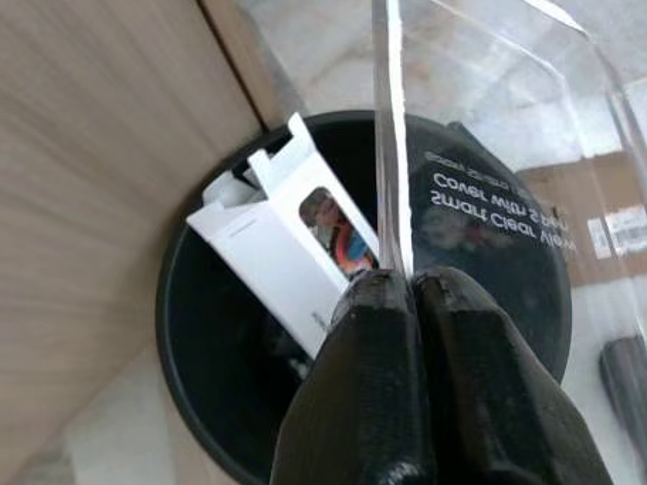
Question: I want to know how far point (169,138) is from the camera.
Answer: 372 mm

Question: Is point (548,312) farther from the camera than the white carton at (283,257)? Reply YES or NO.
Answer: NO

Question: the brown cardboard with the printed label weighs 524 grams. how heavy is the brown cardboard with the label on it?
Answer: it weighs 524 grams.

Question: I'm trying to tell which is farther from the camera, point (146,453) or point (83,13).
Answer: Point (146,453)

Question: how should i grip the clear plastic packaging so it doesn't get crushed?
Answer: lightly, by its edge

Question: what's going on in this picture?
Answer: a black gripper is holding a clear plastic package over a round black bin with an opened white box in it, next to a wood-look panel.

Question: What's the depth to point (300,40)?
Answer: 737 mm

